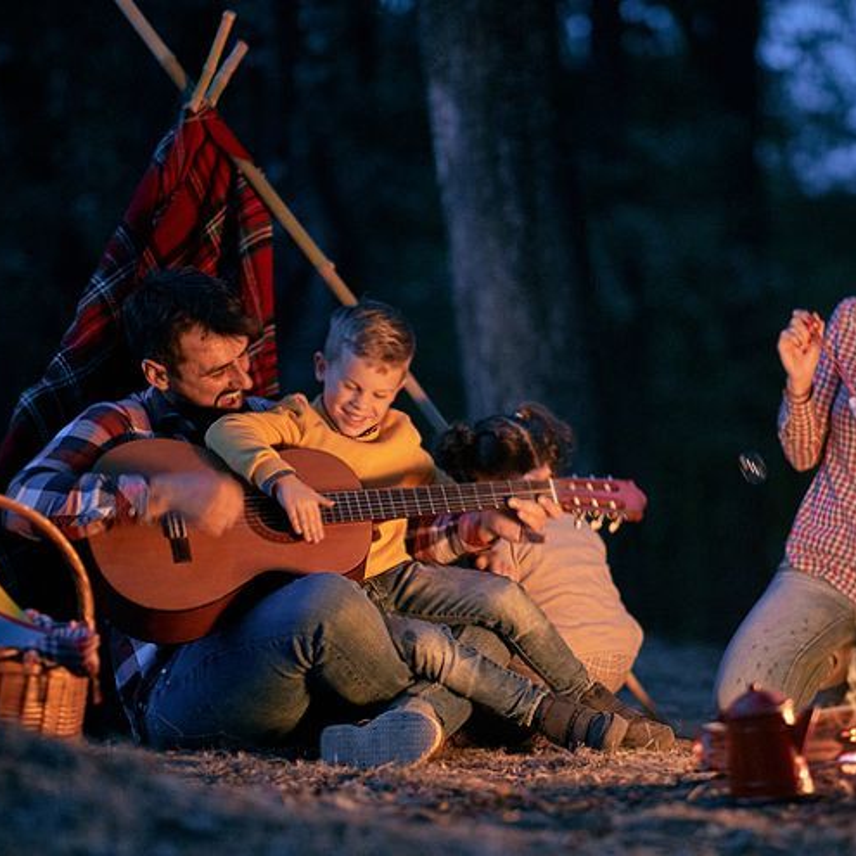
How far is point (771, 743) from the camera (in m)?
4.45
